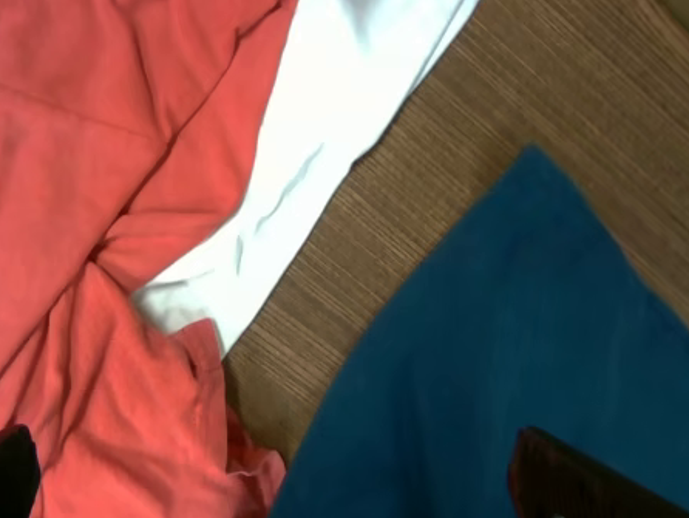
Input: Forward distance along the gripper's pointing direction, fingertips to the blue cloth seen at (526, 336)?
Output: Roughly 15.3 cm ahead of the tips.
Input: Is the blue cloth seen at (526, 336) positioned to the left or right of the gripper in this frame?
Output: Right, no doubt.
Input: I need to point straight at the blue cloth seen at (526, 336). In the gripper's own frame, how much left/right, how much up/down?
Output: The gripper should go 13.4 cm to the right and 7.5 cm down.
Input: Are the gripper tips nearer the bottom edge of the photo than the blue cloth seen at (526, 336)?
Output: Yes.
